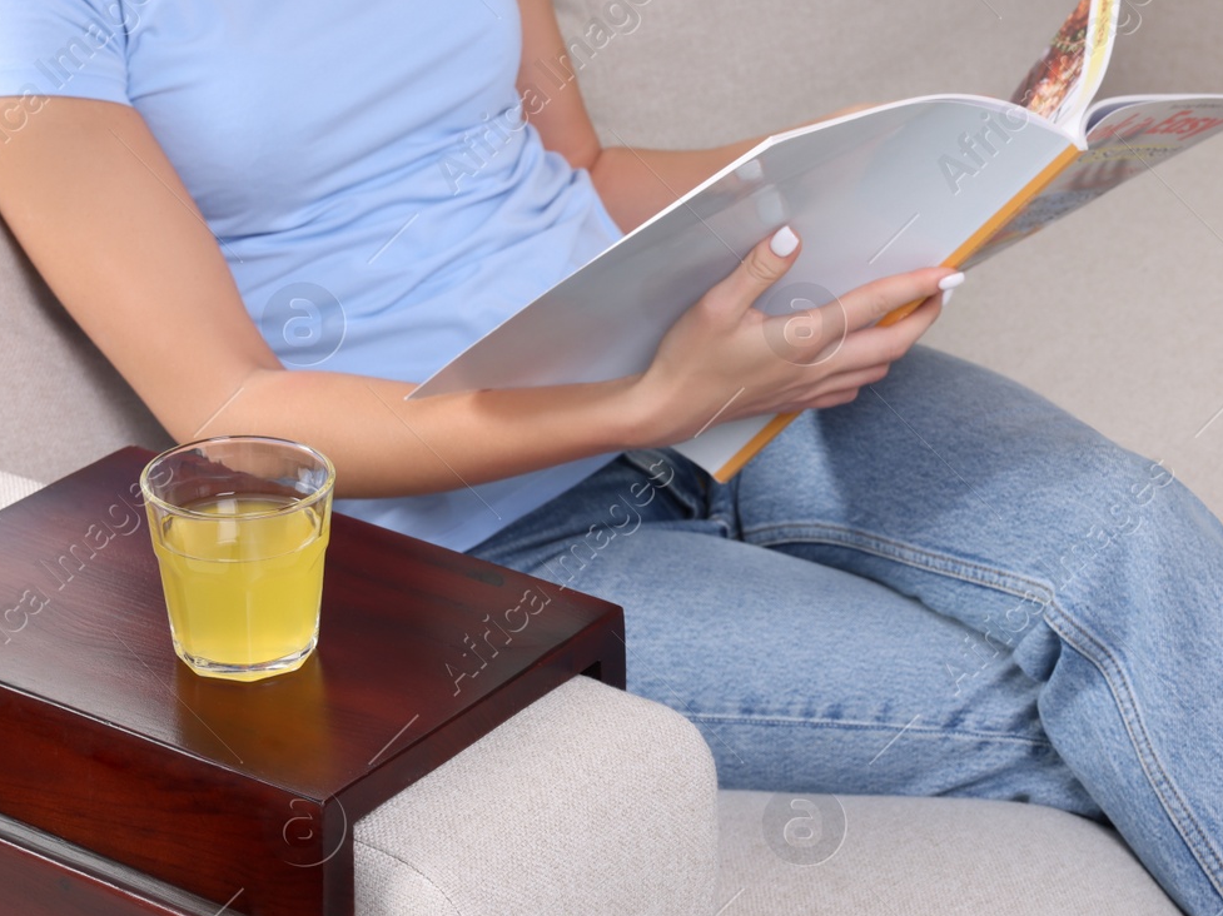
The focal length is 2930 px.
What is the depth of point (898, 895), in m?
1.25
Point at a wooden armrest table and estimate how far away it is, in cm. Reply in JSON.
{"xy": [137, 752], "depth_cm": 102.9}
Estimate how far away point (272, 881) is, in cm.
101.4
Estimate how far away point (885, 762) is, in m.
1.32
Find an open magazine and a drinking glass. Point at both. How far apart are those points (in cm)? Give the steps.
Open magazine: pixel (854, 210), depth ≈ 121.0 cm
Drinking glass: pixel (240, 551), depth ≈ 102.5 cm
Difference in the image plane ≈ 27.4 cm
Depth difference = 121.0 − 102.5 = 18.5 cm
Distance = √(difference in the image plane² + depth difference²) = √(27.4² + 18.5²) = 33.1 cm
